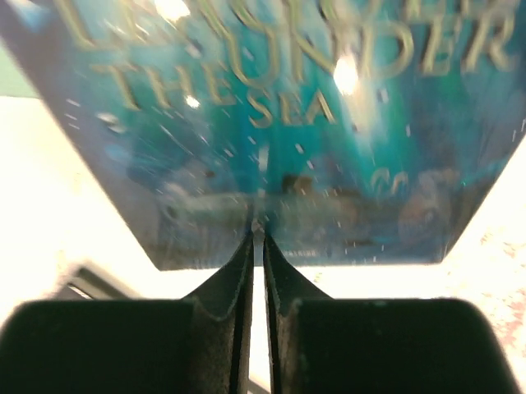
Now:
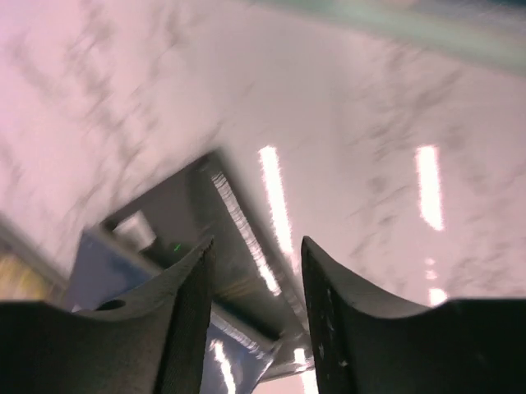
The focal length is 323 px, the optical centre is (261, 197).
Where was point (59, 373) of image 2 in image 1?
on the gripper
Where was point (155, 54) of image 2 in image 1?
out of view
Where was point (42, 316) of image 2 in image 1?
on the gripper
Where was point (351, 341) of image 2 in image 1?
on the gripper
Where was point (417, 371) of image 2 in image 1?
on the gripper
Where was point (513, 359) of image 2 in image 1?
on the gripper
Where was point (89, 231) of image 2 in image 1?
out of view
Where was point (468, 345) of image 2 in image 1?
on the gripper
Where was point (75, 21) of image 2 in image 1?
out of view
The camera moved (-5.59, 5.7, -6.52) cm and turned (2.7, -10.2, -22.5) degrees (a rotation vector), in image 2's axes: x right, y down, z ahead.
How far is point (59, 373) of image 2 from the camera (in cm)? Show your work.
Same point in image 1: it moves with the camera, so can't triangulate
Estimated depth ≈ 4.1 cm
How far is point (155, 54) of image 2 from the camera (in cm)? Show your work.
Same point in image 1: out of view, so can't triangulate
Estimated depth ≈ 28.3 cm
